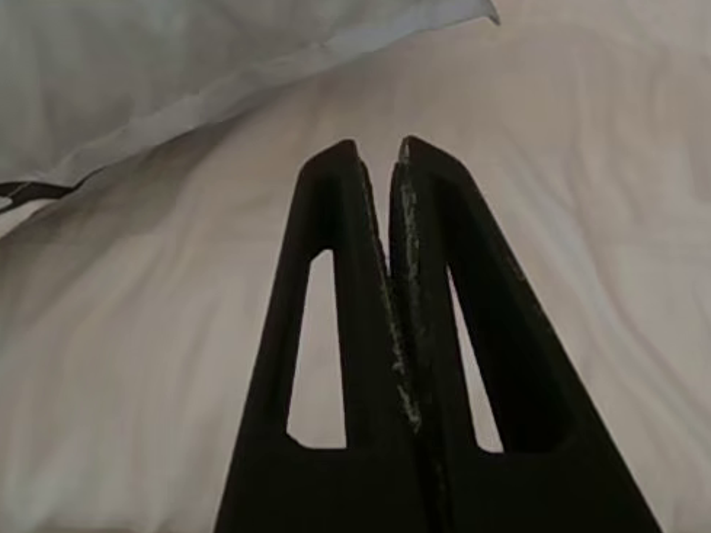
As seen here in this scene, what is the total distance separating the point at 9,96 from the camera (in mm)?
398

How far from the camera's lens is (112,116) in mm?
422

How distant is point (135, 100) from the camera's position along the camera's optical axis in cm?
42.4

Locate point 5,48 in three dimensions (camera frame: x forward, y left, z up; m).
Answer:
(0.398, 0.153, 0.095)

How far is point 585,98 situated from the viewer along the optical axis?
1.829 feet

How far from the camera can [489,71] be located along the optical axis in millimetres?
570

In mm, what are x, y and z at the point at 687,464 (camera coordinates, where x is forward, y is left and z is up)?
(437, -150, -89)

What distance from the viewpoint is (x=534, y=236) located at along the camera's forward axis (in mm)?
493

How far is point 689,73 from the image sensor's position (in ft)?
1.889

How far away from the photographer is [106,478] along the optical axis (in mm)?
426

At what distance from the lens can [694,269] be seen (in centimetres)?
48.5

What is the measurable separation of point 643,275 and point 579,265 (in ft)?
0.106

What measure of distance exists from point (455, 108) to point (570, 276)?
12.9 centimetres

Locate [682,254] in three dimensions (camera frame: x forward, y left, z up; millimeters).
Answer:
(490, -168, 7)

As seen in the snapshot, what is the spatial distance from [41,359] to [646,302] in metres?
0.296
